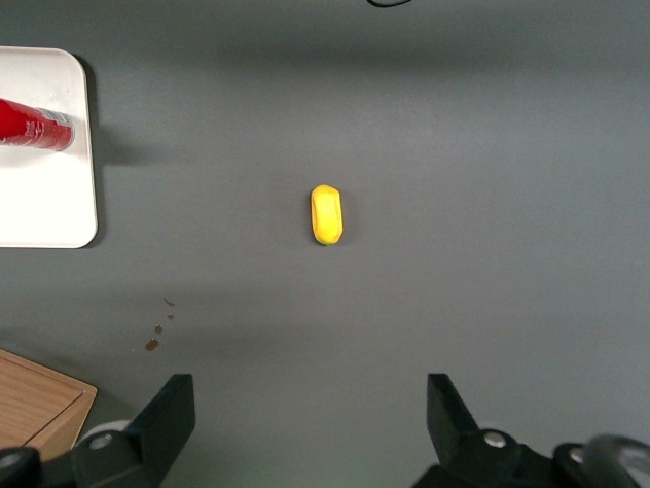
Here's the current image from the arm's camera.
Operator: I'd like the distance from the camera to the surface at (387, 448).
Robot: Depth: 64.5 centimetres.
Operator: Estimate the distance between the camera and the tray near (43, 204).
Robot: 56.3 centimetres from the camera.
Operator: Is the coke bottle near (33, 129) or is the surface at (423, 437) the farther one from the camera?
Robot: My answer is the surface at (423, 437).
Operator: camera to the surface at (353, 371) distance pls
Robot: Around 62.1 centimetres.
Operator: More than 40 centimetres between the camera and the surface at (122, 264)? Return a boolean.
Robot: True
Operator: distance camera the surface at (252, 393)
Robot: Close to 62.1 centimetres.
